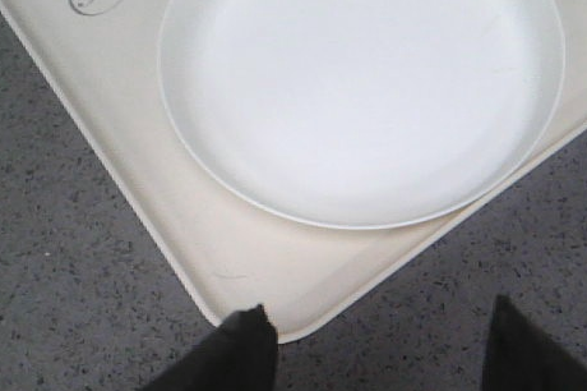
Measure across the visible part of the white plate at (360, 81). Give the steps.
True size ≈ 18.4 cm
Edge pixels: (160, 81), (560, 81)
Apparent size = 560 - 160 = 400 px
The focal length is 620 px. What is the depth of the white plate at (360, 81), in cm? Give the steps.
Distance from the camera = focal length · true size / apparent size = 620 · 18.4 / 400 = 28.5 cm
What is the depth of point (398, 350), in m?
0.258
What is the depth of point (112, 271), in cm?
27.2
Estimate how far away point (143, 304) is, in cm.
26.6
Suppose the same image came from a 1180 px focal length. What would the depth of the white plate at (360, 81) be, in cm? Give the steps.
Distance from the camera = focal length · true size / apparent size = 1180 · 18.4 / 400 = 54.3 cm
